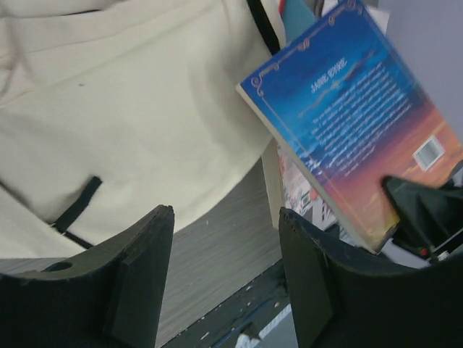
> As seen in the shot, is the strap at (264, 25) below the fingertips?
no
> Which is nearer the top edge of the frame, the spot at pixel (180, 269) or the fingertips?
the fingertips
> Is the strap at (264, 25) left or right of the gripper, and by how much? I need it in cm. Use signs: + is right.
4.1
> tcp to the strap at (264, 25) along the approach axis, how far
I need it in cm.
24.1
